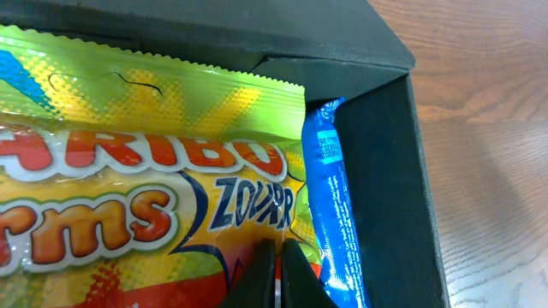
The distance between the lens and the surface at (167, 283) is 70 millimeters.
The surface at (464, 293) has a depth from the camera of 253 millimeters.
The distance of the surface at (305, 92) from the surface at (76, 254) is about 98 millimeters.
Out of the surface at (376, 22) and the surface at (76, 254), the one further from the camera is the surface at (376, 22).
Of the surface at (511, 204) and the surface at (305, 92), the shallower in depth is the surface at (305, 92).
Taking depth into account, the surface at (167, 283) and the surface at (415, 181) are 111 millimeters apart.
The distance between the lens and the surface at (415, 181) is 128 millimeters.
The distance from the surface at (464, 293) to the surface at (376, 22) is 256 millimeters.
